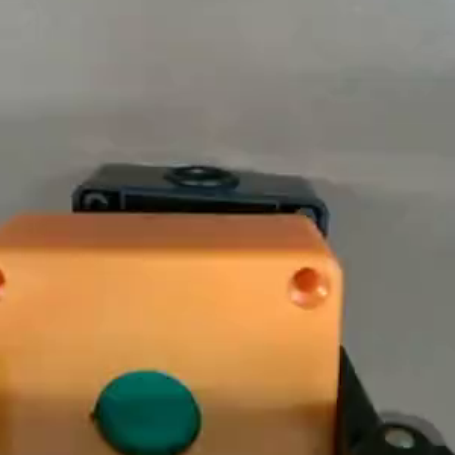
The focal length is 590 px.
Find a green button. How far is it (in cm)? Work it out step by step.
Position in the image: (146, 416)
Edge pixels: (112, 380), (183, 451)
Size in pixels = √((183 − 112)² + (451 − 380)²) = 100 px
Physical size ≈ 2.0 cm
Distance = focal length × physical size / size in pixels = 590 × 2.0 / 100 = 11.8 cm
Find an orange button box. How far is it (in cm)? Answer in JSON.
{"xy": [146, 364], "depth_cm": 11.5}
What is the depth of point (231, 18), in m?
0.180
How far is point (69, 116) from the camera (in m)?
0.187
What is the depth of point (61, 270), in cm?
11.2
